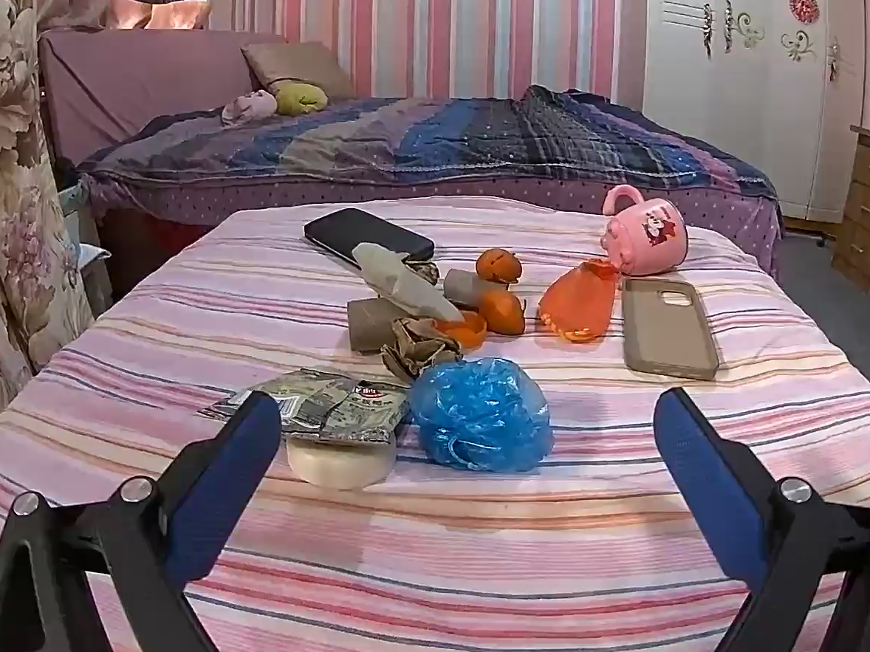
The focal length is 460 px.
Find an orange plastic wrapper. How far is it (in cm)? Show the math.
Location: (576, 304)
Edge pixels: (546, 291), (613, 305)
Apparent span = √((613 - 546)² + (305 - 291)²) = 68 px
True span ≈ 6.3 cm
Distance from the camera = focal length × true span / apparent span = 460 × 6.3 / 68 = 42.6 cm
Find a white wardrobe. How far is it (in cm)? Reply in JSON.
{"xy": [730, 18], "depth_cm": 189.2}
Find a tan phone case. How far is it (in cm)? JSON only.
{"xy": [668, 324], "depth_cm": 36.6}
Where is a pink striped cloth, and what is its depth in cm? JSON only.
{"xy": [464, 536], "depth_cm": 19.1}
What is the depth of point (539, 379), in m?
0.31
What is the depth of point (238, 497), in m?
0.08
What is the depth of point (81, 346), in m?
0.29
